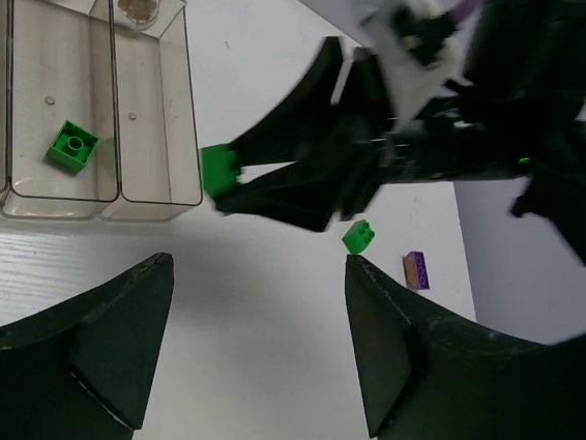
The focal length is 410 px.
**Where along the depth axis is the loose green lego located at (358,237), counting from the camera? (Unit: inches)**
~23.5 in

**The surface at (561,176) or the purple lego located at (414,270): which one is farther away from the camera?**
the purple lego located at (414,270)

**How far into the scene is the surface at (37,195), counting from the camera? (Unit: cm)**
~34.1 cm

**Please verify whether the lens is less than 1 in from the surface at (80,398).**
nope

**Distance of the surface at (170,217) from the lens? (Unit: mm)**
~414 mm

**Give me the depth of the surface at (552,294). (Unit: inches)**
~30.8 in

